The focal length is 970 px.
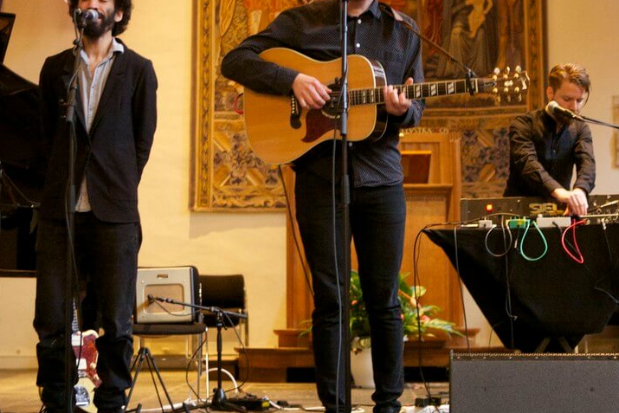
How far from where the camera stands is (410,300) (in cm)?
786

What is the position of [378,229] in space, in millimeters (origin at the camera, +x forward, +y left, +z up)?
(3742, -267, -90)

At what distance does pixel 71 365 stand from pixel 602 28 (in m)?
7.13

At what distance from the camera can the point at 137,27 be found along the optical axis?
9681 millimetres

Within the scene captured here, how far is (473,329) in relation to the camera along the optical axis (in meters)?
8.70

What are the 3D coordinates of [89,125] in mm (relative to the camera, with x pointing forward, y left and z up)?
(3980, 886, 329)

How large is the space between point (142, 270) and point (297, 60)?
2712 mm

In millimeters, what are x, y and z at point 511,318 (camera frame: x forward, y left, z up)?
(4428, -926, -513)

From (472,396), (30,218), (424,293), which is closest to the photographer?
(472,396)

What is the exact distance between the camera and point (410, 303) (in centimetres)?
767

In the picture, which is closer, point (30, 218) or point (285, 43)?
point (285, 43)

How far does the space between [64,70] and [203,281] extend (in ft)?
15.6

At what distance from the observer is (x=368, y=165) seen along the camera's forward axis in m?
3.69

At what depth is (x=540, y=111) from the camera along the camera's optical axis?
5.55m

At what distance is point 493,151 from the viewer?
30.0 feet

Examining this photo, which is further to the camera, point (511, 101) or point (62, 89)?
point (511, 101)

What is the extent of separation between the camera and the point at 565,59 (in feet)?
30.2

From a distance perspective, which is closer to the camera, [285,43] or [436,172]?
[285,43]

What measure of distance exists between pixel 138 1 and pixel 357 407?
17.8ft

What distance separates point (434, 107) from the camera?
9277 millimetres

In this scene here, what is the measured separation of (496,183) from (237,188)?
249 cm

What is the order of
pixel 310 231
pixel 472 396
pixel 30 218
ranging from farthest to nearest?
1. pixel 30 218
2. pixel 310 231
3. pixel 472 396

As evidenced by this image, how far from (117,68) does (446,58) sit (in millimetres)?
5513
